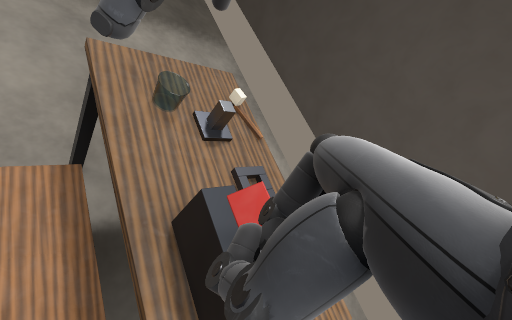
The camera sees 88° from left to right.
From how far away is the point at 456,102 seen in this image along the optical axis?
2.103 m

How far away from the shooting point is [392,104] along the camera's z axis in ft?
8.043

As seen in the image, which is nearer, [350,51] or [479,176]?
[479,176]

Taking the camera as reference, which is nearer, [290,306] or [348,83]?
[290,306]

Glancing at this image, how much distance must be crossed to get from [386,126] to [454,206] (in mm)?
2721

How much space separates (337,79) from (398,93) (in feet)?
2.159

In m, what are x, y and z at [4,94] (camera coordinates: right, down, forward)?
(-1.288, -0.336, 1.370)

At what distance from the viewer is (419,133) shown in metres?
2.297

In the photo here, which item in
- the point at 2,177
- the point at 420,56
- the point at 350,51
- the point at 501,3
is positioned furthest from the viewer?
the point at 350,51

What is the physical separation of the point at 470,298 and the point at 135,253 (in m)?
0.654

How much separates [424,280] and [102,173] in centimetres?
162.3

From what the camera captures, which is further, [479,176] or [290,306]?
[479,176]

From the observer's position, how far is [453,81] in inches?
83.21

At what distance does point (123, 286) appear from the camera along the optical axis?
3.950ft

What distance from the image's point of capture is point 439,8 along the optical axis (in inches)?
85.41

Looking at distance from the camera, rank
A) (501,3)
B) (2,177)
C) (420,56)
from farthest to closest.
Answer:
1. (420,56)
2. (501,3)
3. (2,177)

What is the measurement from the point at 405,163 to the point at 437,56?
2684mm

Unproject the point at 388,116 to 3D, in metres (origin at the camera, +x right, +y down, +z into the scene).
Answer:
(1.229, -0.403, 2.480)

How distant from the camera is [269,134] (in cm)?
256.4

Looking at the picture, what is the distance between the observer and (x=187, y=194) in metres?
0.759

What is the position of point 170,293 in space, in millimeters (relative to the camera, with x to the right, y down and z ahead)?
(-189, 295, 591)

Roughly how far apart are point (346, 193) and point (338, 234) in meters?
0.017

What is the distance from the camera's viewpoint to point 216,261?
13.4cm
